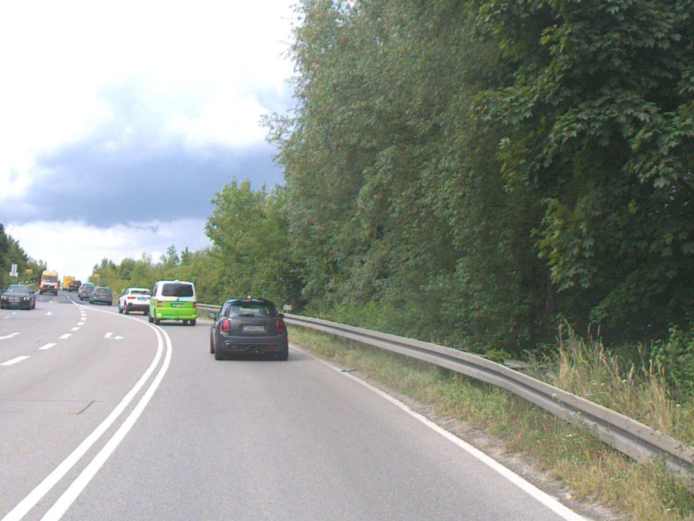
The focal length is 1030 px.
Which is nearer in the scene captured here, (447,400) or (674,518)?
(674,518)

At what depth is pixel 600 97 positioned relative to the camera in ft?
43.6

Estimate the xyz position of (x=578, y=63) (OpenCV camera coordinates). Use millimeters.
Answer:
(2848, -2311, 13069)

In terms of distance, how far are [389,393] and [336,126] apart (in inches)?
397

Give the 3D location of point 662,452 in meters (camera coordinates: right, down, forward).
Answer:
(2.37, 1.38, 7.95)

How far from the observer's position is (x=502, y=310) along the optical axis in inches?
833

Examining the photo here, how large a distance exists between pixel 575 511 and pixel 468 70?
11570 mm

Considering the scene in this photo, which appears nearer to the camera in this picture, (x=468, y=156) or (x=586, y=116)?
(x=586, y=116)

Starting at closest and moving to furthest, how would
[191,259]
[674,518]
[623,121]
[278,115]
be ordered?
[674,518], [623,121], [278,115], [191,259]

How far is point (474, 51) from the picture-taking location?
765 inches

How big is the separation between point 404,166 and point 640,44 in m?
9.92

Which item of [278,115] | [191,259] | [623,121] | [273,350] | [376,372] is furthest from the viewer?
[191,259]

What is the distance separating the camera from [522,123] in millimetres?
14021

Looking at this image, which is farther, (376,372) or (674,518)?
(376,372)

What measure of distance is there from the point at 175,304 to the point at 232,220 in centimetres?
1481

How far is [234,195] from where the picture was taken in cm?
6031

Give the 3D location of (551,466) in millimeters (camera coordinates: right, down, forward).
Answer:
(1759, 1689, 9026)

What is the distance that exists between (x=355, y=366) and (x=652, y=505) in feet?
49.4

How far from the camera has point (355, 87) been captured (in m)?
23.9

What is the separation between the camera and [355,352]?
969 inches

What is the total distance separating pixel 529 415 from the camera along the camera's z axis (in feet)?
37.6

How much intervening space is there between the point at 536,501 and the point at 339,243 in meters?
18.1

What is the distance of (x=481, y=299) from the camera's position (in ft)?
72.2
